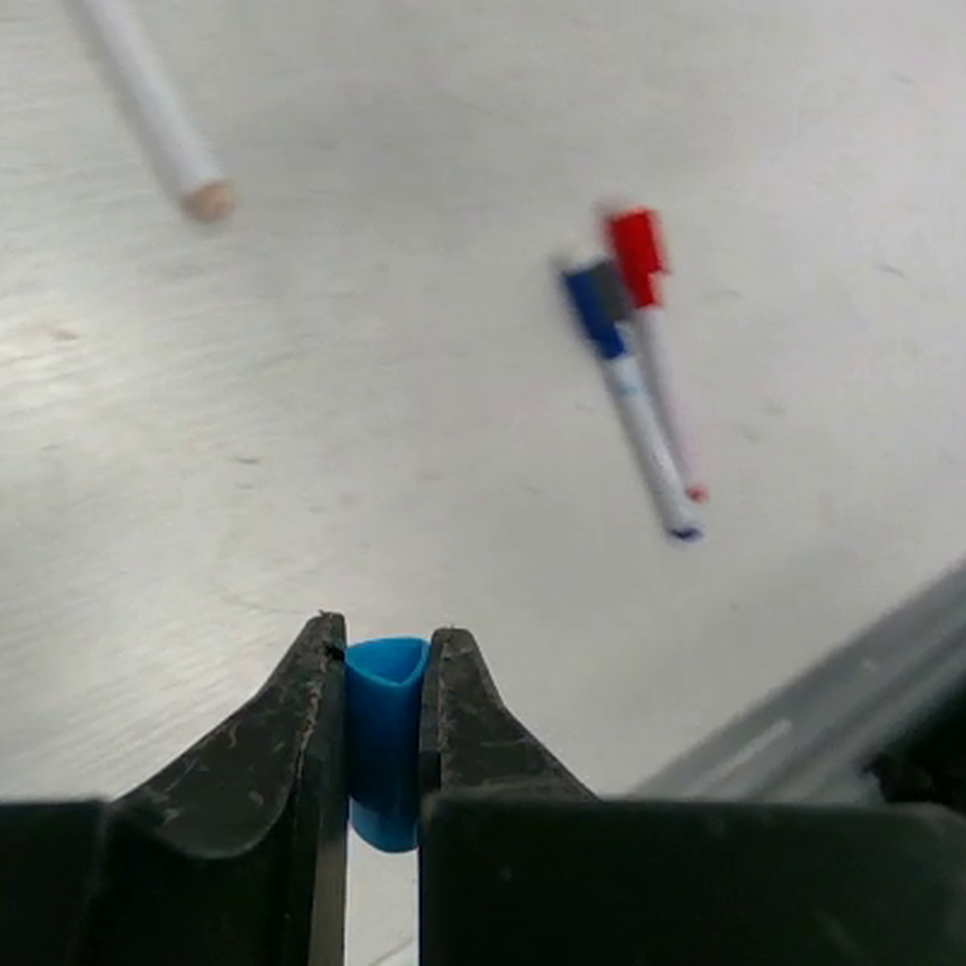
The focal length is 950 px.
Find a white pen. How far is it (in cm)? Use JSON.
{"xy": [586, 290], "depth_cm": 31.7}
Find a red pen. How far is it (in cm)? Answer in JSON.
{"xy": [634, 230], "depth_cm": 32.5}
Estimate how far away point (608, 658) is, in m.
0.332
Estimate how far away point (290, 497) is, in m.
0.272
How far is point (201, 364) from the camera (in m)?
0.258
